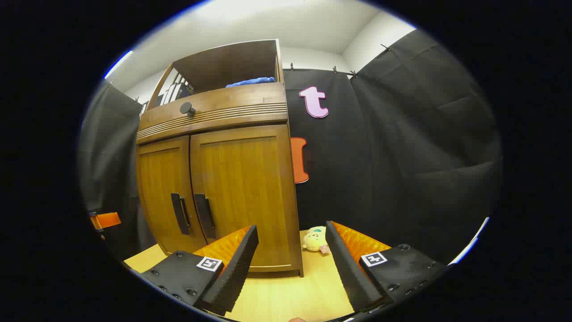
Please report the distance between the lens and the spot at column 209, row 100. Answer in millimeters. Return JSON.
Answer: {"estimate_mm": 360}
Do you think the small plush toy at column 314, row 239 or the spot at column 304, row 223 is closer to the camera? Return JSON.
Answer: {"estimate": "small plush toy at column 314, row 239"}
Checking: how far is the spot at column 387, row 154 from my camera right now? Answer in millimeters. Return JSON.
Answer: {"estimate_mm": 844}
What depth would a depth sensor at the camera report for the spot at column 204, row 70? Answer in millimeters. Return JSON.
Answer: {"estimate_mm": 546}
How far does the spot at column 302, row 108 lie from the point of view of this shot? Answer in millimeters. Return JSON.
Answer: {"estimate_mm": 1042}
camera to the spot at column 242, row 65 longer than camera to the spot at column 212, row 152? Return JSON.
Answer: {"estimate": true}
